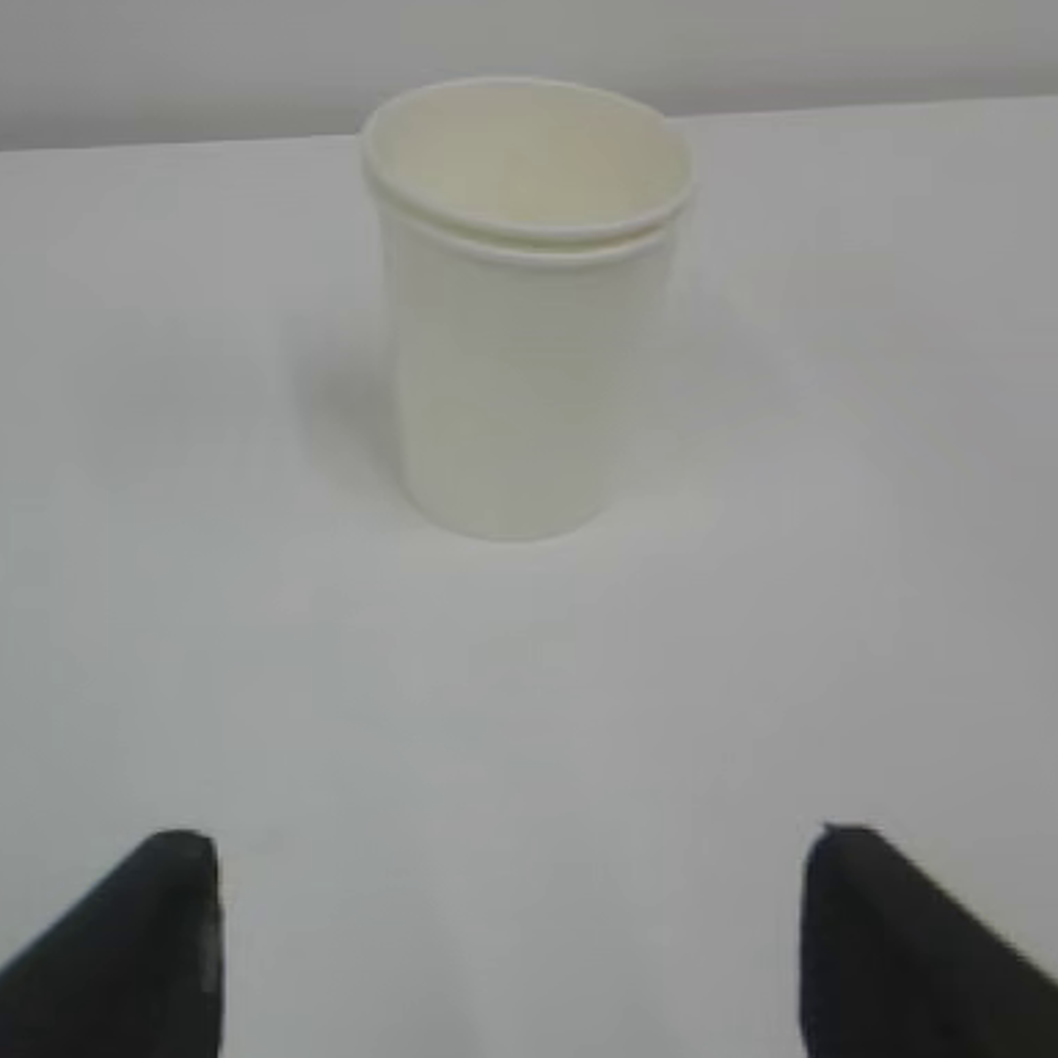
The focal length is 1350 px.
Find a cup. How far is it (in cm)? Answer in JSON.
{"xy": [533, 196], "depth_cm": 32.4}
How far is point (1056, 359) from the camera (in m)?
0.397
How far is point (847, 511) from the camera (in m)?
0.339
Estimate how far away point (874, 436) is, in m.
0.364
